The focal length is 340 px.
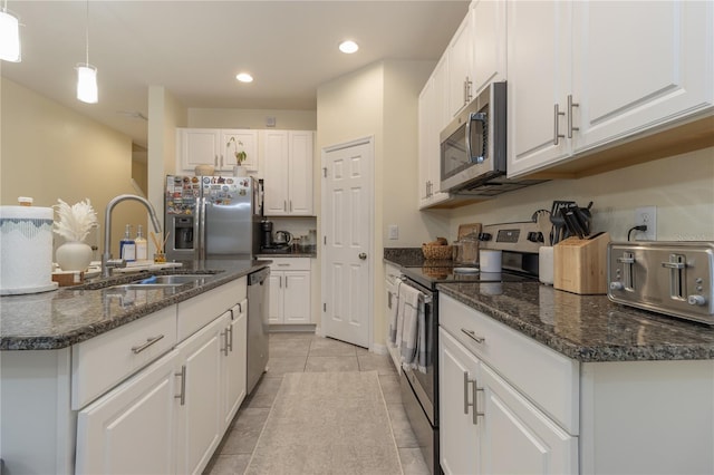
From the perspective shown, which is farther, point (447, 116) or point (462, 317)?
point (447, 116)

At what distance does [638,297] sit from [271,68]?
3587mm

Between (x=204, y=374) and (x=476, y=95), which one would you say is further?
(x=476, y=95)

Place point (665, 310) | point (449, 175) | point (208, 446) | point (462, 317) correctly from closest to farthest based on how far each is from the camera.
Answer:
point (665, 310) < point (462, 317) < point (208, 446) < point (449, 175)

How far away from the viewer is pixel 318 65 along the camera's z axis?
11.1ft

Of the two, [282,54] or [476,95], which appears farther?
[282,54]

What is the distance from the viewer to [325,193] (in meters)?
3.71

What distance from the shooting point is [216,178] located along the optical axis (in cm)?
375

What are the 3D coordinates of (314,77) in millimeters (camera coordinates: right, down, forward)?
(-458, -1705, 3652)

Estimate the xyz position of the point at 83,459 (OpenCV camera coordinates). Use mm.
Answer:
(-601, 489, 753)

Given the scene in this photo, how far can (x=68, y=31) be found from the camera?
2.90 metres

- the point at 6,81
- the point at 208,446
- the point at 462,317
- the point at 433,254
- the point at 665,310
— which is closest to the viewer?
the point at 665,310

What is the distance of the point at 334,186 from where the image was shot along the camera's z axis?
11.9 ft

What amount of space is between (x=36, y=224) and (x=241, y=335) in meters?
1.16

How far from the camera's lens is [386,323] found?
316 cm

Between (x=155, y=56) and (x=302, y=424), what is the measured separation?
11.4 feet

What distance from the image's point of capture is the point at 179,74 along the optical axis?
361cm

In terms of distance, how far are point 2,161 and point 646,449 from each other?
544 cm

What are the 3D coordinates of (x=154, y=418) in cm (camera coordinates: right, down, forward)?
(-62, 55, 104)

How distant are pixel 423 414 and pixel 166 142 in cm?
384

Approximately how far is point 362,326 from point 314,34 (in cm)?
265

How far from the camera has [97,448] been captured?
0.79 meters

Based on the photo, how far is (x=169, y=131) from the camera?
3936mm
